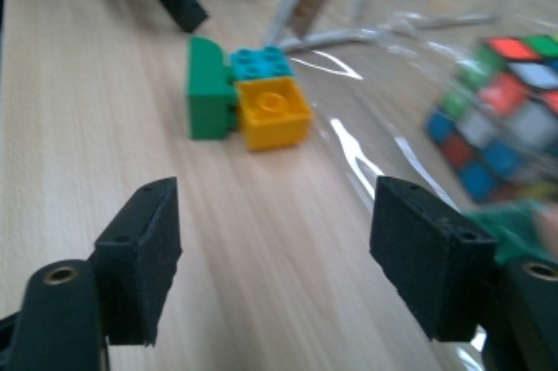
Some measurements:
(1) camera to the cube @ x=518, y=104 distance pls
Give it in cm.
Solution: about 14.2 cm
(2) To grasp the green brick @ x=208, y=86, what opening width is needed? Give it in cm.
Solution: about 2.1 cm
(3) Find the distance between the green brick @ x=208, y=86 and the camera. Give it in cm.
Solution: about 16.5 cm
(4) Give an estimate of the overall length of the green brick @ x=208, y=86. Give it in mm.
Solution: about 51 mm
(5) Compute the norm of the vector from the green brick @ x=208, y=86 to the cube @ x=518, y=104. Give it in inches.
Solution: about 5.2 in
